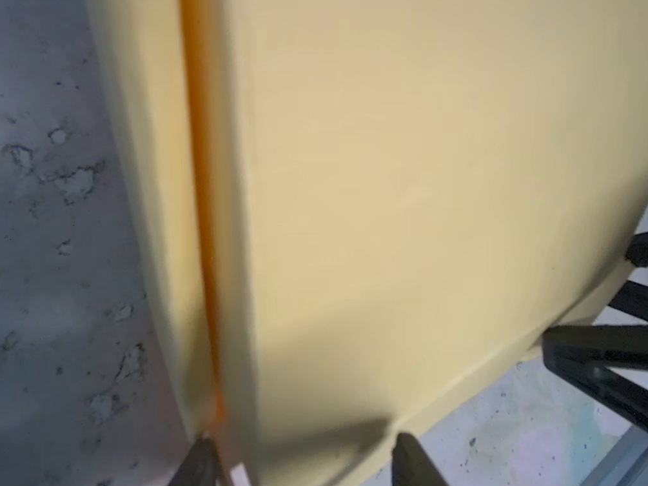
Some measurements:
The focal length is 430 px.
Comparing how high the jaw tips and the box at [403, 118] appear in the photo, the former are lower.
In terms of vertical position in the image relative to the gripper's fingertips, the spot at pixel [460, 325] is further up.
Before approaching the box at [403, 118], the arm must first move 1 cm right and 7 cm up.
